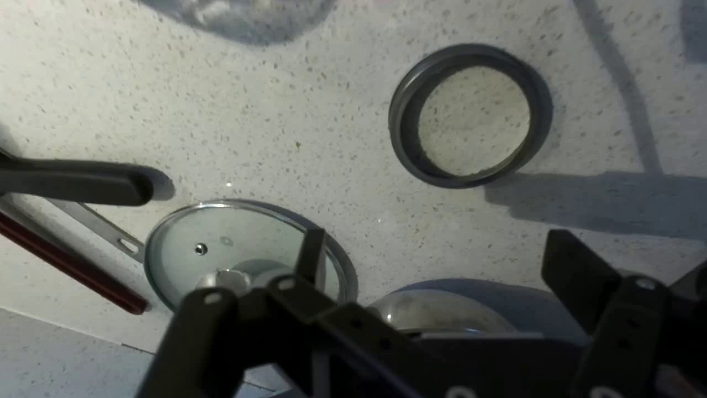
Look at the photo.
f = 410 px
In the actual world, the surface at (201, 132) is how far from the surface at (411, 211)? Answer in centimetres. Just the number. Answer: 15.7
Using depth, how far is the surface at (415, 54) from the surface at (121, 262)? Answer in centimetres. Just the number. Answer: 30.7
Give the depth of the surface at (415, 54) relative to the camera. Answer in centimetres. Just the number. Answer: 23.1
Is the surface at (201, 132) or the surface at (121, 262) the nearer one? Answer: surface at (201, 132)
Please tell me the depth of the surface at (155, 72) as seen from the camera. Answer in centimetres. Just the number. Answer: 25.1
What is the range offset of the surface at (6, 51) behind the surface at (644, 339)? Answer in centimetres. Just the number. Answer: 16.5
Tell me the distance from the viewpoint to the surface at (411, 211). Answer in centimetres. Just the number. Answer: 29.9
